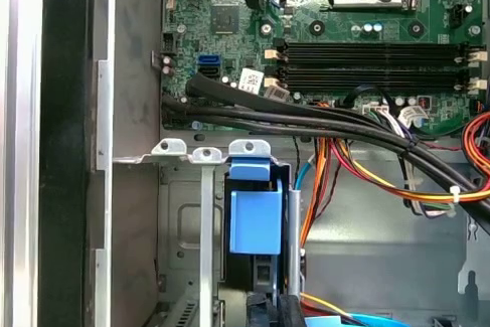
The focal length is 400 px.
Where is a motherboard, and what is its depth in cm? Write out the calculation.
Position in the image: (296, 3)
Endpoints: (163, 19), (482, 19)
Size in the image = 482 − 163 = 319 px
True size ≈ 24.5 cm
Distance from the camera = focal length × true size / size in the image = 400 × 24.5 / 319 = 30.7 cm
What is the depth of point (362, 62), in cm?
29.9
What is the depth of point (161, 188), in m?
0.33
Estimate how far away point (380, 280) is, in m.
0.32
